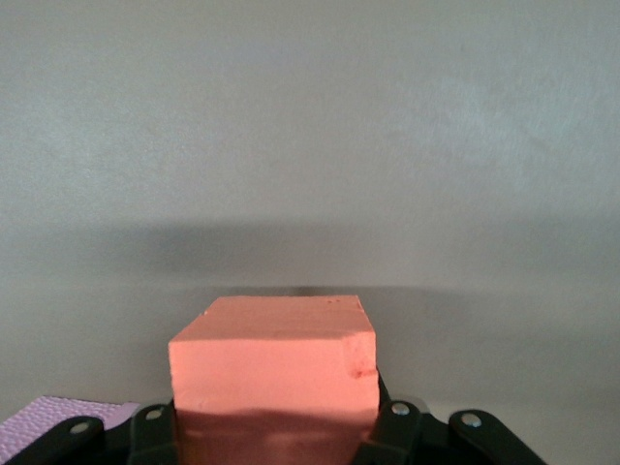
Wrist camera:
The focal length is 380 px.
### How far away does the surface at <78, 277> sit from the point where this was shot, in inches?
9.0in

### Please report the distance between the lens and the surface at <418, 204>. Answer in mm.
201mm

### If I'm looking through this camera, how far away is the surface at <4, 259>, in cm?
23.3cm

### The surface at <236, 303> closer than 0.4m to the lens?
yes

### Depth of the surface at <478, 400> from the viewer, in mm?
210mm

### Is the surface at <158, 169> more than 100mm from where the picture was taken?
yes

